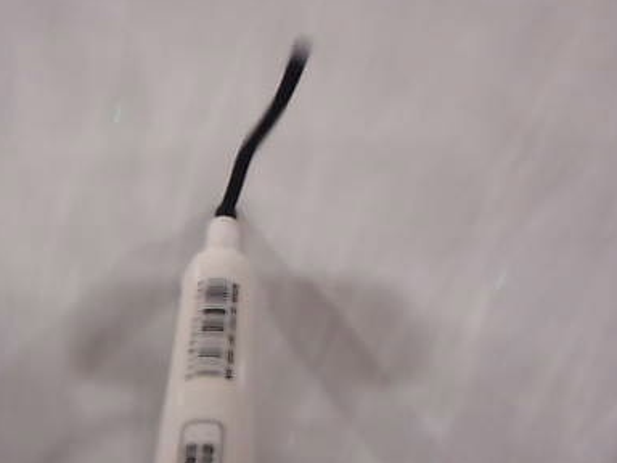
point (x=270, y=0) depth from viewpoint	5.7 in.
point (x=236, y=68) camera depth	5.9 in.
depth to point (x=304, y=295)	6.4 in.
depth reading for point (x=15, y=71)	6.0 in.
estimated depth of point (x=143, y=86)	6.0 in.
camera-to-point (x=380, y=335) distance	6.5 in.
point (x=114, y=286) range from camera	6.6 in.
